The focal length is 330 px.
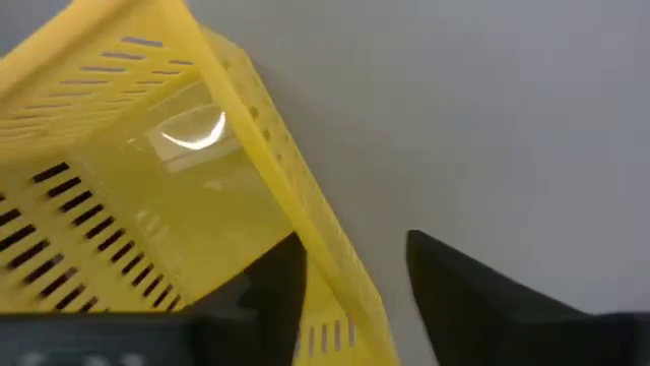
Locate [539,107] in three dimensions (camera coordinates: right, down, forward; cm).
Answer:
(8.3, -3.1, 12.8)

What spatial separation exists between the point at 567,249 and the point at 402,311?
89mm

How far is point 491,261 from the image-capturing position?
16.5 cm

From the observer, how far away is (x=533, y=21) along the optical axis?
4.51 inches

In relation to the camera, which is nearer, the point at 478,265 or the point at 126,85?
the point at 478,265

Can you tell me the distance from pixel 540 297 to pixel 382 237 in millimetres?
104

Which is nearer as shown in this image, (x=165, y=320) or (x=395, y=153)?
(x=165, y=320)

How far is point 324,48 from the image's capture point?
0.13m

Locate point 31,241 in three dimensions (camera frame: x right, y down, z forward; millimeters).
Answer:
(-126, 24, 138)

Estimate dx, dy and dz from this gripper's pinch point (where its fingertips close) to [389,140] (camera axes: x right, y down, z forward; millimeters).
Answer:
(16, -38, 32)

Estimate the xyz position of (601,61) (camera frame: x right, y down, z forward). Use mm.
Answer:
(99, -45, 118)

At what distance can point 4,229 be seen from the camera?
0.13 meters

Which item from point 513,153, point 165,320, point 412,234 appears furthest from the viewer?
point 513,153

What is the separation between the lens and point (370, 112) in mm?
136

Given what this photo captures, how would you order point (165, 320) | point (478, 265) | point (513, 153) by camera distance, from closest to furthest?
1. point (165, 320)
2. point (478, 265)
3. point (513, 153)

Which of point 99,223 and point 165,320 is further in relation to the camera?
point 99,223

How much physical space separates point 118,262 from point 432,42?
0.589ft

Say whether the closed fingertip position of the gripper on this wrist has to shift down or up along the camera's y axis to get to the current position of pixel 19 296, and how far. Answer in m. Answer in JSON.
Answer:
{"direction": "down", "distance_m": 0.025}

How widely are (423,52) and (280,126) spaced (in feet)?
0.20

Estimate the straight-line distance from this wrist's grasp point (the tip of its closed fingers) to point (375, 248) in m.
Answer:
0.06

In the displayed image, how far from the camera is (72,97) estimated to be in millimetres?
111

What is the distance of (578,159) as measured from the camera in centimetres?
13.5

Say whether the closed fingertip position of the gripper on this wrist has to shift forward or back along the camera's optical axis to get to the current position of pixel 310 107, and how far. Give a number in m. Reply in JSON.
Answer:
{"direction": "forward", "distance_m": 0.029}

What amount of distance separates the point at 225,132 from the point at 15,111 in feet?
0.23

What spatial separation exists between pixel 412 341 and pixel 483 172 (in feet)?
0.38

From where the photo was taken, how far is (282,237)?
0.566 feet

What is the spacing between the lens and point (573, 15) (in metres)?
0.11
